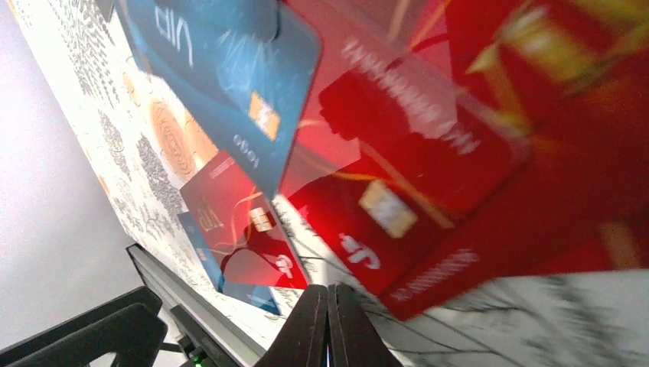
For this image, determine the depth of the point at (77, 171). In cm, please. 43.6 cm
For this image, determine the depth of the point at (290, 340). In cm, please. 6.2 cm
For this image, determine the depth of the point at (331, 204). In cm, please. 7.8 cm
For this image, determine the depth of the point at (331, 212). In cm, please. 8.0 cm
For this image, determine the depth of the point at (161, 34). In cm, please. 10.4 cm
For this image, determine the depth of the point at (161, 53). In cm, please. 11.1 cm
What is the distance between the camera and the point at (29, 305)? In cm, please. 42.2 cm
